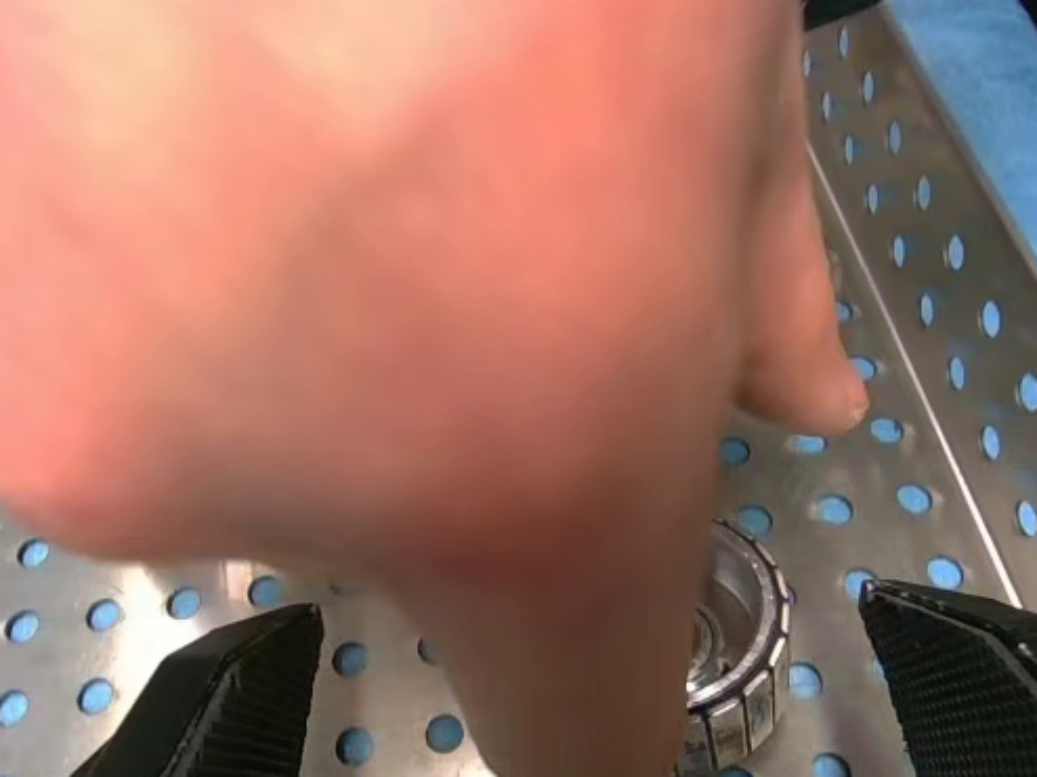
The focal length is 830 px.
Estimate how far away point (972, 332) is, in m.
0.163
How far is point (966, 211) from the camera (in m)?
0.175
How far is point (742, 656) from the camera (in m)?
0.121
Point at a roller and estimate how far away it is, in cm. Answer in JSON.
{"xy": [735, 668], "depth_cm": 12.0}
